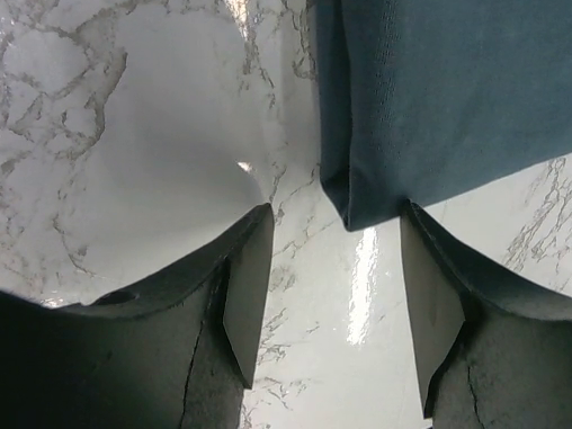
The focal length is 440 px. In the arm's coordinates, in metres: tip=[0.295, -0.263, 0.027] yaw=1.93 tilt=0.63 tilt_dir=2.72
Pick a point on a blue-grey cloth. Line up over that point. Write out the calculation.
Blue-grey cloth: pixel (502, 29)
Where the gripper would land: (313, 193)
Offset right in the picture ≈ 0.068 m
Offset up in the picture ≈ 0.056 m
Picture right, in the arm's axes = (cos(yaw), sin(yaw)) = (cos(1.93), sin(1.93)) = (-0.352, 0.936)
Picture up, in the arm's axes = (-sin(yaw), cos(yaw)) = (-0.936, -0.352)
Move = offset right × picture right + offset up × picture up = 0.068 × (-0.352, 0.936) + 0.056 × (-0.936, -0.352) = (-0.076, 0.044) m
New position = tip + move = (0.295, -0.263) + (-0.076, 0.044) = (0.219, -0.219) m
Distance to move = √((-0.076)² + 0.044²) = 0.088 m
Lined up to begin with (within 0.02 m)? 0.088 ≥ 0.02, so no
